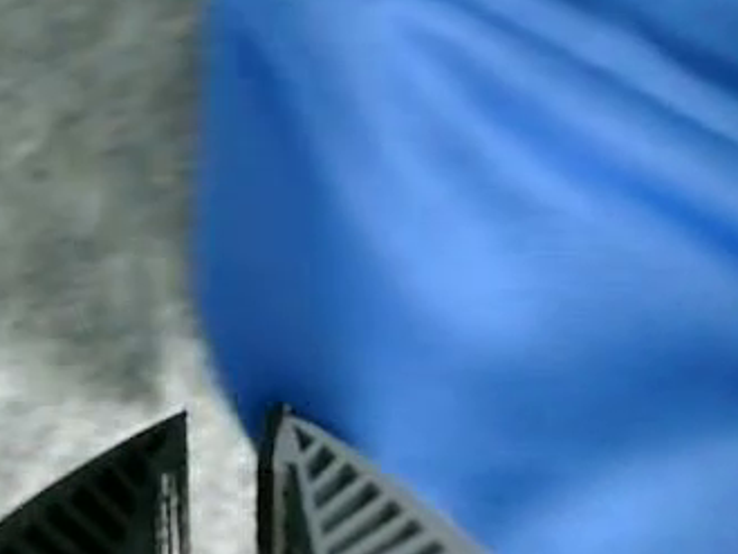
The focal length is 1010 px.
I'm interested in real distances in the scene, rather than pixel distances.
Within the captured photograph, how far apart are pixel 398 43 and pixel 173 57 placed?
0.027m

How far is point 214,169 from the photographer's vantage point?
0.400 ft

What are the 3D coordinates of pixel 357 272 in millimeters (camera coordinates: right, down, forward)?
(-1, -1, 122)

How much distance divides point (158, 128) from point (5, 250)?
0.96 inches

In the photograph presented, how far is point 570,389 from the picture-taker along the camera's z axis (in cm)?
12.9

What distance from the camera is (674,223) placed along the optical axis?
129 millimetres

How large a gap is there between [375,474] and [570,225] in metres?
0.040

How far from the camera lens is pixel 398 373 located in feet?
0.411

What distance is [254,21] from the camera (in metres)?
0.118

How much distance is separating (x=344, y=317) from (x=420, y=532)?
0.104 feet

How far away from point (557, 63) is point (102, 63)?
0.177 feet

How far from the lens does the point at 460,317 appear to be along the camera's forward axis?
4.92 inches

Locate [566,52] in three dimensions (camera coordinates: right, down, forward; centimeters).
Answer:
(2.3, -2.6, 12.3)

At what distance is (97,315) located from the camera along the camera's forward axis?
0.125 m

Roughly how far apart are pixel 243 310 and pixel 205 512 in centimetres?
2.9

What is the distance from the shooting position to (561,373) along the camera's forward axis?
12.9 centimetres

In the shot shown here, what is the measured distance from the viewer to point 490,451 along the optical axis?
12.9 cm

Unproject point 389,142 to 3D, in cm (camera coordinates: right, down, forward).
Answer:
(0.2, -1.6, 12.0)
